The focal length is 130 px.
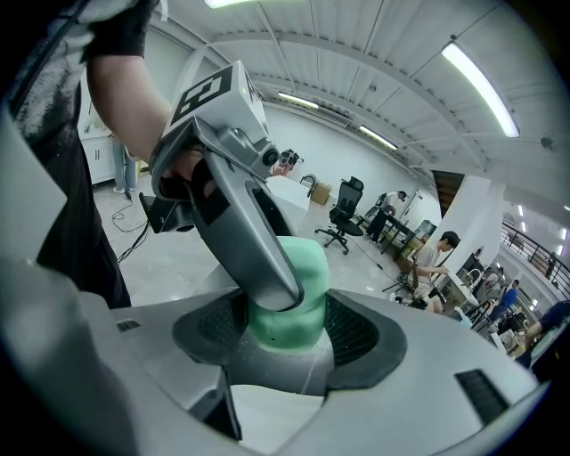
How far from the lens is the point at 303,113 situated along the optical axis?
3805 mm

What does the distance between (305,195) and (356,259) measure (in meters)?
1.424

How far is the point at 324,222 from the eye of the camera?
3095mm

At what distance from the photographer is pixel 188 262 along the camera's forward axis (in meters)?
1.013

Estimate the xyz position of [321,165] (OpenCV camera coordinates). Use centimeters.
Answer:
(121.1, -201.7, 447.1)

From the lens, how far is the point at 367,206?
4.465 metres

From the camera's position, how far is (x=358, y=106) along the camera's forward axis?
2.466 metres

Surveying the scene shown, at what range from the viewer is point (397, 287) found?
1785 mm

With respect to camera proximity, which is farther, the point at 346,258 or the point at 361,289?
the point at 346,258

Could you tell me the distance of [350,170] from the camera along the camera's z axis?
14.001 feet

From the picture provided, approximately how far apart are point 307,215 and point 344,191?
108.9 centimetres

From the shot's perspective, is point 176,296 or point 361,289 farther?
point 361,289

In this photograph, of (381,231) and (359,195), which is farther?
(381,231)

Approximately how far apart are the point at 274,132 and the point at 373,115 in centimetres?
329.3

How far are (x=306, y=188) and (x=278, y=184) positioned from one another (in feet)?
2.626

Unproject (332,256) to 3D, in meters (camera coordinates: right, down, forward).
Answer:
(0.704, 0.529, 1.972)

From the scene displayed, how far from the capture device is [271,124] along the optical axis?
14.169 feet

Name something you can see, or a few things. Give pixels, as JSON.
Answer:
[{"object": "soap", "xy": [303, 323]}]
